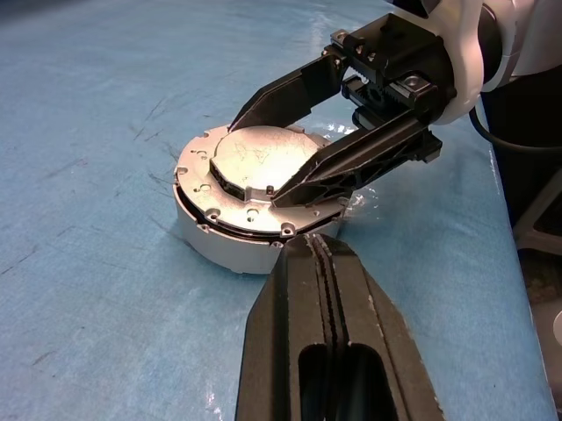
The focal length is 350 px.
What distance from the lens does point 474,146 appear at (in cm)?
29.0

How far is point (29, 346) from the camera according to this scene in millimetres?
148

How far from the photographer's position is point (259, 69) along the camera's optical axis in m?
0.387

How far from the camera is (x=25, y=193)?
0.717 feet

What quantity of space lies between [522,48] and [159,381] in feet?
0.740

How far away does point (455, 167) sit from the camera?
0.265 metres

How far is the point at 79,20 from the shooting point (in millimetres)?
480

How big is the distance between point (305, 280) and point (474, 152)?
0.883ft

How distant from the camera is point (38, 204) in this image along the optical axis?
21.2cm

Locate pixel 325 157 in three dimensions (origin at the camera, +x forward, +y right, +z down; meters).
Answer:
(0.150, 0.019, -0.024)

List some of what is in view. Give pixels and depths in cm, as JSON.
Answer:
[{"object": "motor housing", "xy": [230, 245], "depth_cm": 16.1}, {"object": "lid", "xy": [256, 167], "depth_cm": 17.1}]

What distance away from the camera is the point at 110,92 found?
326mm

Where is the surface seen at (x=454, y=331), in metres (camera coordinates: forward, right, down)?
(0.163, 0.082, 0.056)

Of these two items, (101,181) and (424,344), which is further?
(101,181)

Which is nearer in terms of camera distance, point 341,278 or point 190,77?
point 341,278

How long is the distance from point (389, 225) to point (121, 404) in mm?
166

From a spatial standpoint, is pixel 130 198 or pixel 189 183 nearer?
pixel 189 183

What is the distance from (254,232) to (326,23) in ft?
1.646
